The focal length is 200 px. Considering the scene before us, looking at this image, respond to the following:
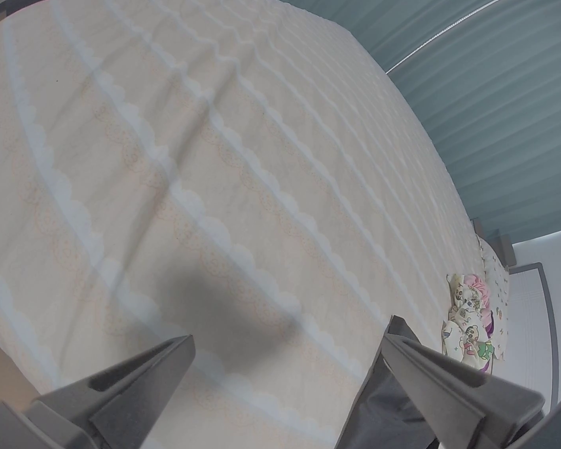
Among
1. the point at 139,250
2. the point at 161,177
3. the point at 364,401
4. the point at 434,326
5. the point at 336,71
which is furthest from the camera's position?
the point at 336,71

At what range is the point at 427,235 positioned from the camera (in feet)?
1.359

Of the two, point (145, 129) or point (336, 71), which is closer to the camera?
point (145, 129)

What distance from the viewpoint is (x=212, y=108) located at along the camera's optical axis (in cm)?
18.7

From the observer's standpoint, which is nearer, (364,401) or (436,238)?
(364,401)

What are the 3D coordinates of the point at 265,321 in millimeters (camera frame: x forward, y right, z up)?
(151, -12, -76)

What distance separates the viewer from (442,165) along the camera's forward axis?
913 mm

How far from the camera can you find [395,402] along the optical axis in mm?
180

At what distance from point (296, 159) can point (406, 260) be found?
253 millimetres

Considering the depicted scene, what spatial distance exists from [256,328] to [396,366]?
4.10 inches

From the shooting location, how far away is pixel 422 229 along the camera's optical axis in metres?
0.402

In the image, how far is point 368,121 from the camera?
0.408 meters

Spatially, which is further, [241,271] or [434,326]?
[434,326]

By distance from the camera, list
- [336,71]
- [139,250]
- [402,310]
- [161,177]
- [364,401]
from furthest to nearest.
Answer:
[336,71], [402,310], [364,401], [161,177], [139,250]

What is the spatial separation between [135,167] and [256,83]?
0.193 meters

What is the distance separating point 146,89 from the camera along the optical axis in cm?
15.2

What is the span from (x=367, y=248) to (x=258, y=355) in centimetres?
18.9

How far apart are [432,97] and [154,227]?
1.649m

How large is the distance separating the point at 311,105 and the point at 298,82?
53 millimetres

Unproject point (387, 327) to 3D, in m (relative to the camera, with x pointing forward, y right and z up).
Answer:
(0.235, 0.143, -0.136)

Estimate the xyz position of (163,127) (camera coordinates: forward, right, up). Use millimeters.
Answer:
(152, -99, 83)

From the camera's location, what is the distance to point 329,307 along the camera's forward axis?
0.191m

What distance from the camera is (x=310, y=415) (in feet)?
0.457
